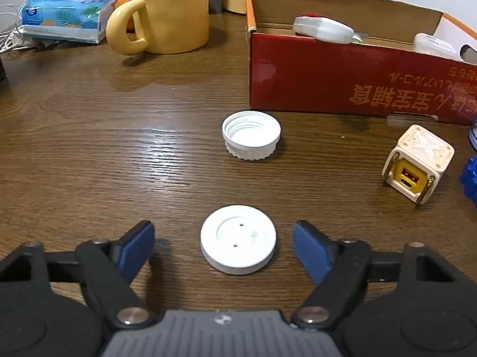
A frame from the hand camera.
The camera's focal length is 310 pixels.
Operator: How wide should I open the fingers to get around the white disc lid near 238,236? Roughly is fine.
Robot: The white disc lid near 238,236: about 0.04 m.
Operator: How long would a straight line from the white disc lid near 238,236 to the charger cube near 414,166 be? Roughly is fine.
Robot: Best guess: 0.12 m.
